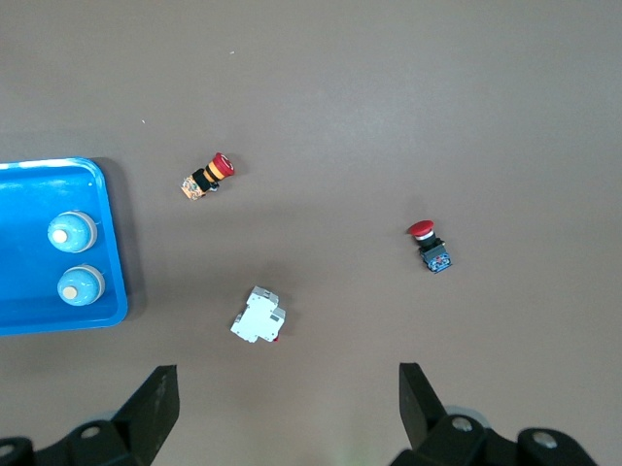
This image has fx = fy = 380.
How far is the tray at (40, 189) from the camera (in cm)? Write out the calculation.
Physical size: about 26.3 cm
Opposite edges: (51, 160), (64, 329)
Apparent size = sqrt((64 - 51)^2 + (329 - 160)^2) = 169 px
Distance from the camera = focal length * physical size / apparent size = 380 * 26.3 / 169 = 59.1 cm
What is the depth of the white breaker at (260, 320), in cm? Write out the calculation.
Physical size: about 8.4 cm
Opposite edges: (250, 341), (274, 293)
Apparent size = sqrt((274 - 250)^2 + (341 - 293)^2) = 54 px
Distance from the camera = focal length * physical size / apparent size = 380 * 8.4 / 54 = 59.1 cm
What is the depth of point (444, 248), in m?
0.577
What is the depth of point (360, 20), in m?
0.536
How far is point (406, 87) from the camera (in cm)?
55.4
